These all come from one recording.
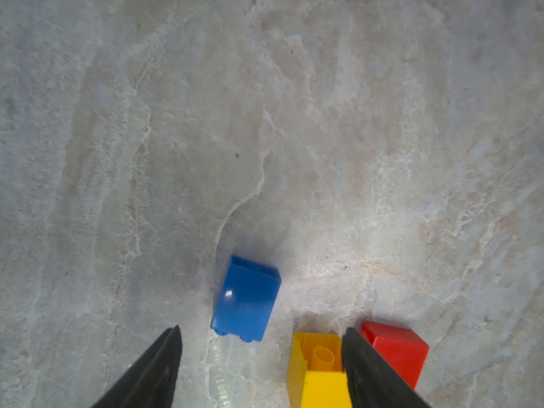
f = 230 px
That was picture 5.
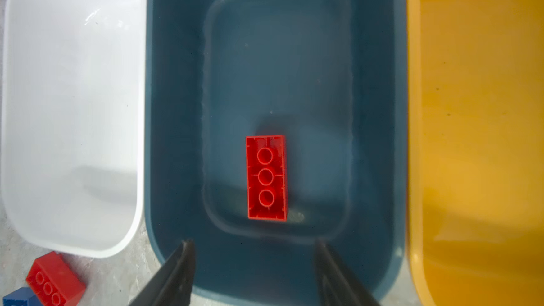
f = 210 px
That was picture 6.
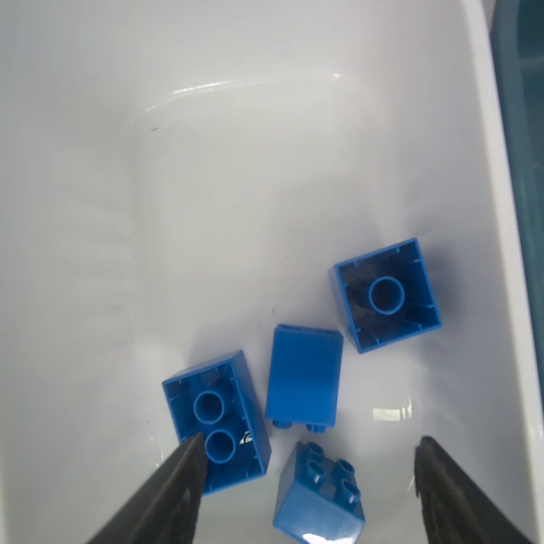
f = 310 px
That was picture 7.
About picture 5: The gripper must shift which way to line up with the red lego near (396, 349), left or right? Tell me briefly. Should be right.
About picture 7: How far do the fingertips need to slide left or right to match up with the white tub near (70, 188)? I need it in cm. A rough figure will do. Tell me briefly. Close to 10 cm to the left.
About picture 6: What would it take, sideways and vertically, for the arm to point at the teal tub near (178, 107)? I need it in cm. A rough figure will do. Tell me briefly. 6 cm to the left and 2 cm up, roughly.
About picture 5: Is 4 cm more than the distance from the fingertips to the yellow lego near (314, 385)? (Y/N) N
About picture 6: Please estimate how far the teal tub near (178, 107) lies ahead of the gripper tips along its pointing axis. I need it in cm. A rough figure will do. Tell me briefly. 11 cm in the pointing direction.
